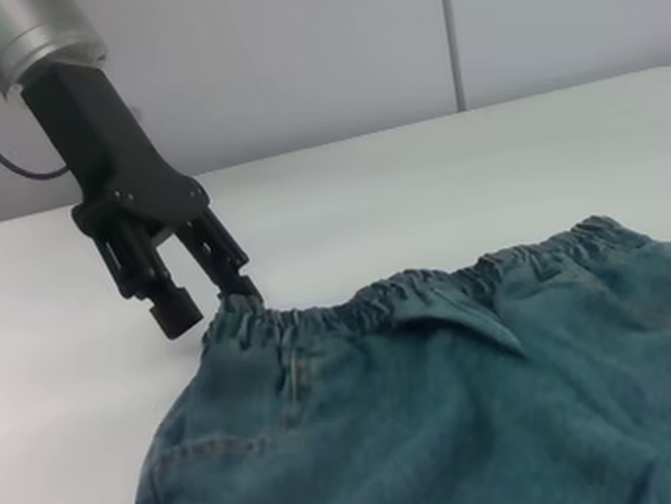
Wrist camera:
### Need depth of point column 441, row 501 from the camera. (Unit: centimetres)
45.8 cm

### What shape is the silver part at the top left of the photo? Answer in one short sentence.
It is cylindrical.

### Guess how far the waist at column 394, row 305 is from the lens. (Unit: centimetres)
59.6 cm

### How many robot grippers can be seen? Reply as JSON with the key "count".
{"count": 1}

### How much distance separates the camera from point column 188, row 266, in centimetres?
74.6 cm

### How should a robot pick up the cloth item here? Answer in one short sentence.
Pinch the gathered edge firmly and lift slowly so the fabric doesn't slip.

